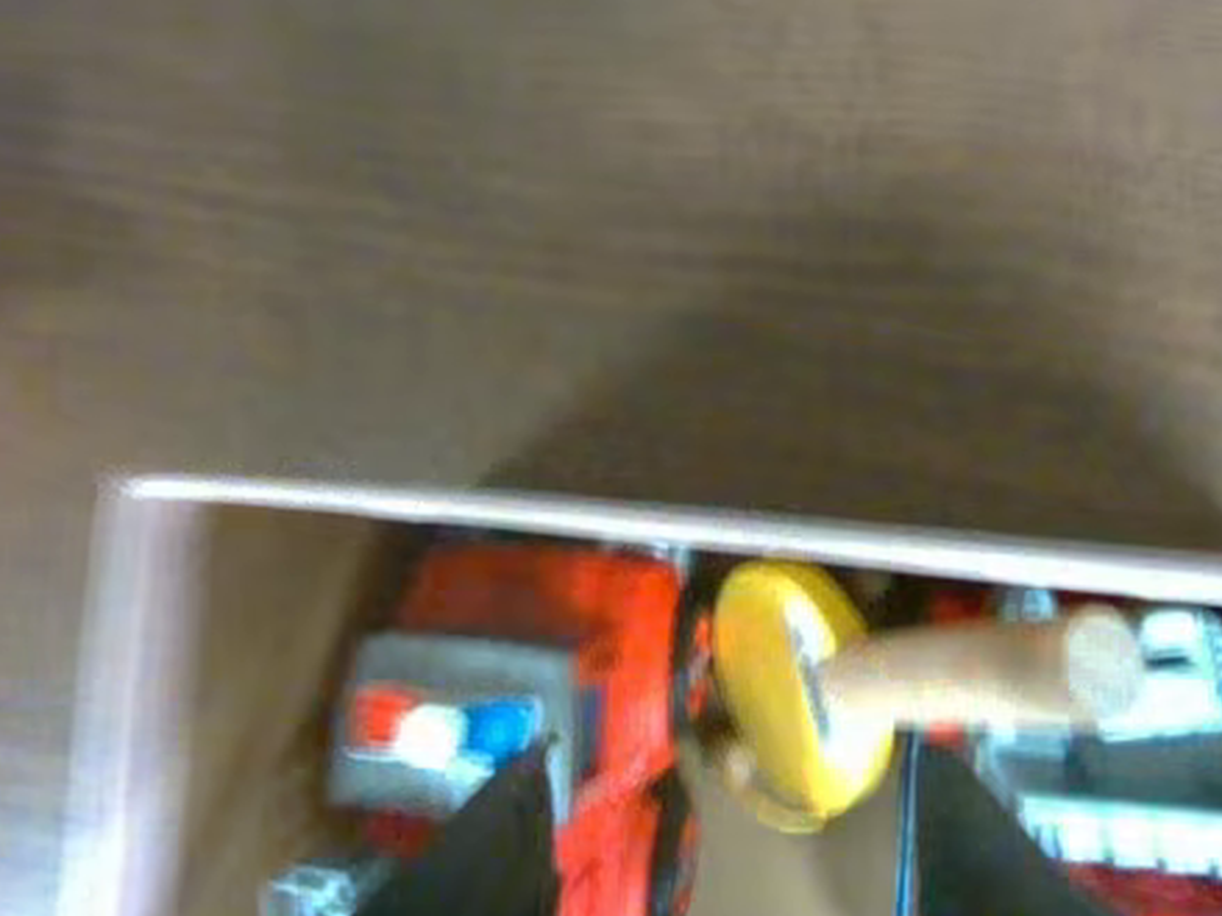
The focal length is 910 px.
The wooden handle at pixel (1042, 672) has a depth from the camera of 11.6 centimetres.
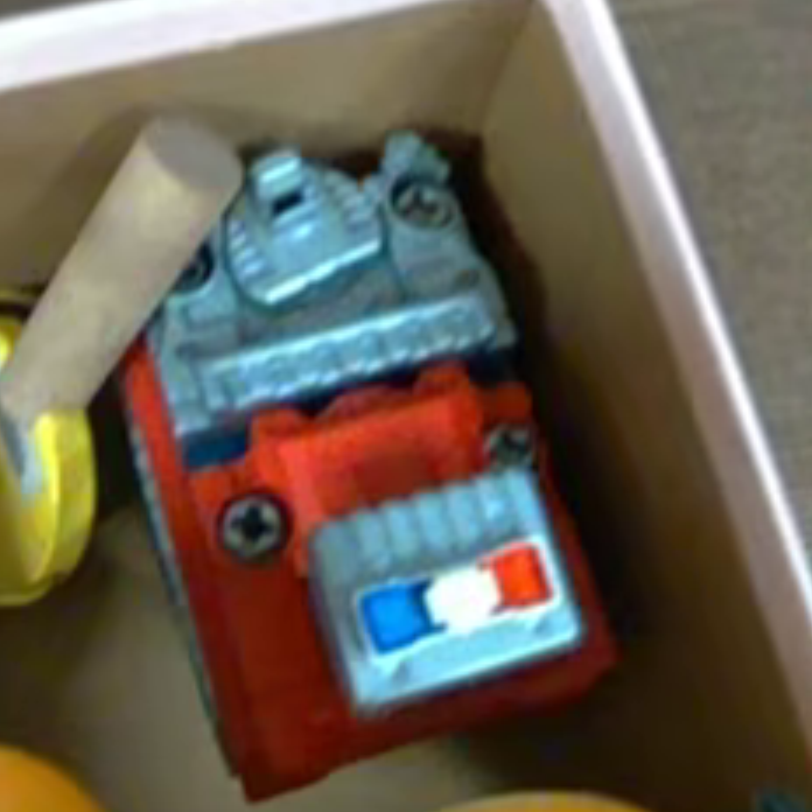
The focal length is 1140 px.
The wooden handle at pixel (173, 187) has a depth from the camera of 15.2 centimetres.
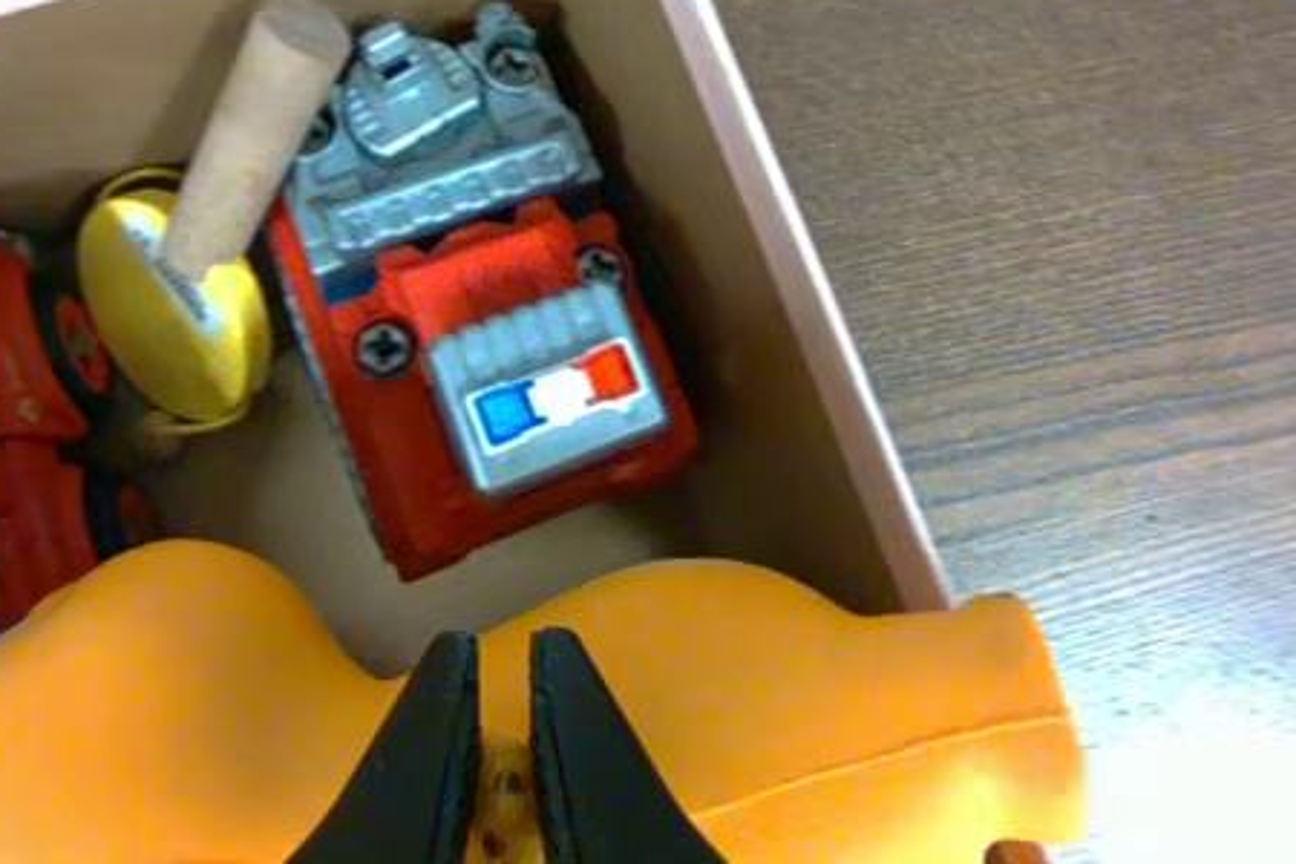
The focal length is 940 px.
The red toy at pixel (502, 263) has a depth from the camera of 15.7 centimetres.
